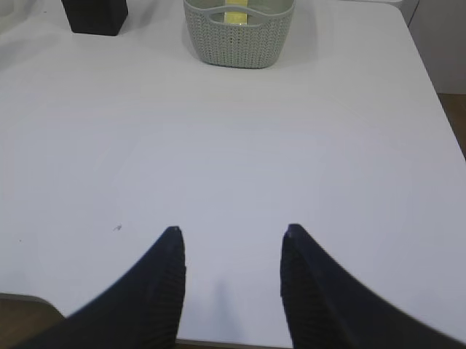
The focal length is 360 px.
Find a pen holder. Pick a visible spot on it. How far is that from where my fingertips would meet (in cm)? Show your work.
Where the fingertips would meet: pixel (230, 235), depth ≈ 12.1 cm
Pen holder: pixel (100, 17), depth ≈ 55.1 cm
Forward = object depth - fingertip depth = 55.1 - 12.1 = 43.0 cm
Right of the fingertips ≈ -20.3 cm
Down from the fingertips ≈ -24.4 cm
Straight-line distance = sqrt(forward^2 + right^2 + down^2) = sqrt(43.0^2 + (-20.3)^2 + (-24.4)^2) = 53.4 cm
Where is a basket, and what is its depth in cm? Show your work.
Pixel: (251, 45)
Edge pixels: (190, 34), (287, 34)
Apparent span = 287 - 190 = 97 px
True span ≈ 13.5 cm
Distance from the camera = focal length * true span / apparent span = 360 * 13.5 / 97 = 50.1 cm
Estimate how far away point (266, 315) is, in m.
0.316
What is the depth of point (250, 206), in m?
0.384
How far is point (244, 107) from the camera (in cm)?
47.9
